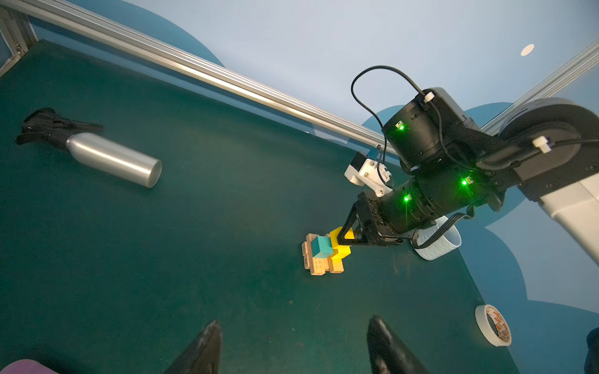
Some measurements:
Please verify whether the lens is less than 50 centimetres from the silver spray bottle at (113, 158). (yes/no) Yes.
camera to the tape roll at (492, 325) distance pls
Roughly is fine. 55 centimetres.
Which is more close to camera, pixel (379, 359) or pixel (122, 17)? Pixel (379, 359).
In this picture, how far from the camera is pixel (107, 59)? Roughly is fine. 44 centimetres.
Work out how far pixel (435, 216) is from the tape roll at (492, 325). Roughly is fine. 57 centimetres.
